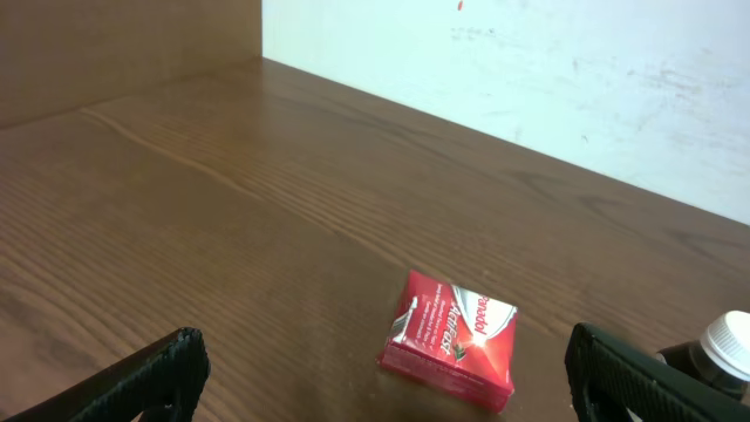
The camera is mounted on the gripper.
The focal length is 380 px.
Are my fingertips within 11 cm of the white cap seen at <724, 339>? no
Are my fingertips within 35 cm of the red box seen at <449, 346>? yes
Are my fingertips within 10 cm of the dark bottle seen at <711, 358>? no
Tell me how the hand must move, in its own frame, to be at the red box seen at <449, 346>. 4.7 cm to the right / 11.4 cm down / 11.2 cm forward
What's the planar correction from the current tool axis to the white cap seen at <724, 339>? 17.5 cm to the right / 6.9 cm down
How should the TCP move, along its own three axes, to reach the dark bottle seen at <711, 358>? 17.3 cm to the right / 8.1 cm down / 7.1 cm forward
